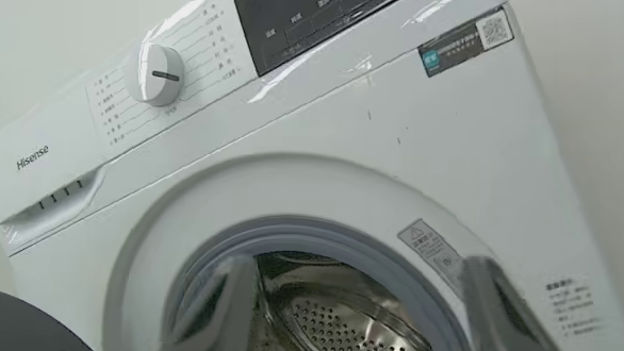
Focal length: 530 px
[request] At what distance from the camera does point column 483, row 70 appear?
[reply] 389 mm.
[request] Distance between point column 433, row 302 and point column 483, row 70 please
[reply] 197 mm
[request] Find the distance between point column 213, row 72 and the camera.
[reply] Approximately 494 mm.
[request] Could you estimate how far point column 579, row 27 is from the camera?
[reply] Roughly 878 mm.
[request] What's the distance from my viewpoint to point column 459, row 232?
[reply] 424 mm.
[request] please estimate depth for point column 616, row 220
[reply] It's 901 mm away.
[request] i need the depth for point column 433, row 302
[reply] It's about 446 mm away.
[request] Tell me the distance from the viewpoint to point column 117, row 4.
[reply] That's 1262 mm.
